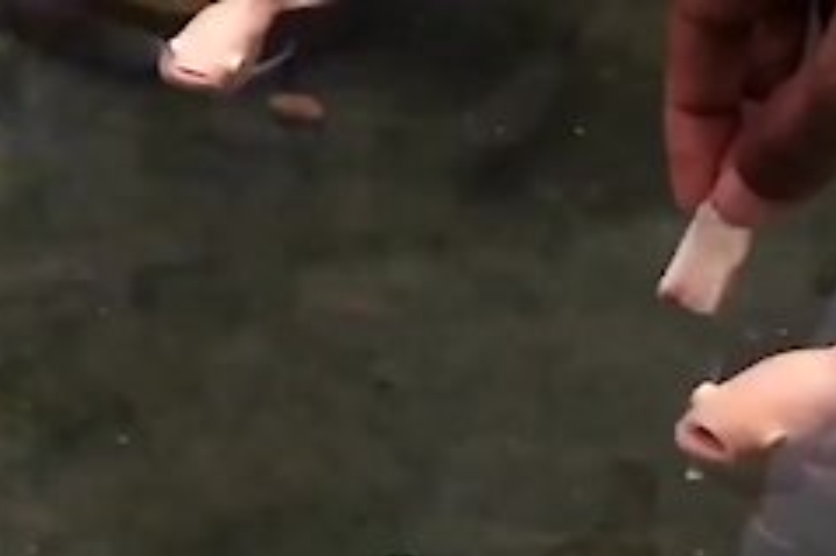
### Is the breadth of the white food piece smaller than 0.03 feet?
no

